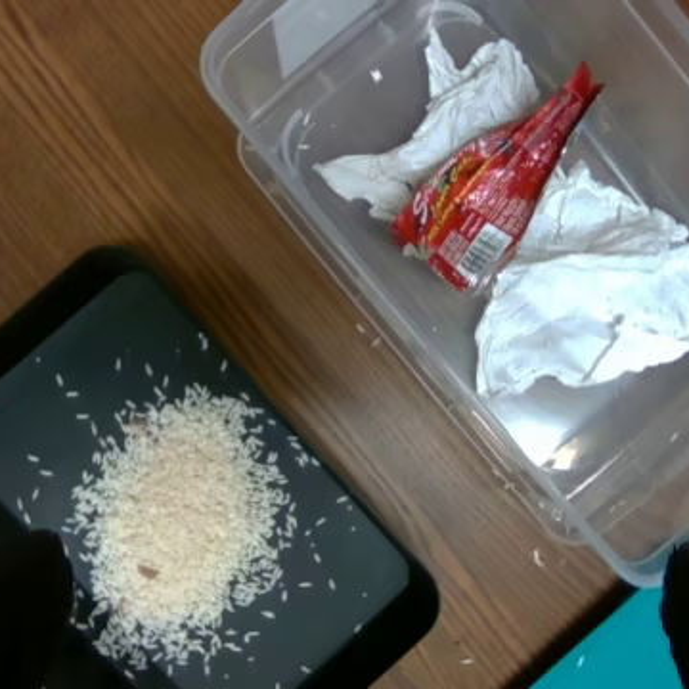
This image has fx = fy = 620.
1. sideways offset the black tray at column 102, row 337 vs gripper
Left by 15 cm
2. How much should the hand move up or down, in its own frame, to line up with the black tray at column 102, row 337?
Down by 8 cm
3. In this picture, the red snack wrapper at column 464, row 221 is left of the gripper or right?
Right
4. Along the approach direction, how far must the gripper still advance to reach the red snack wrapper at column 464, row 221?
27 cm
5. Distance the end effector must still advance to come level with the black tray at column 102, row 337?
25 cm
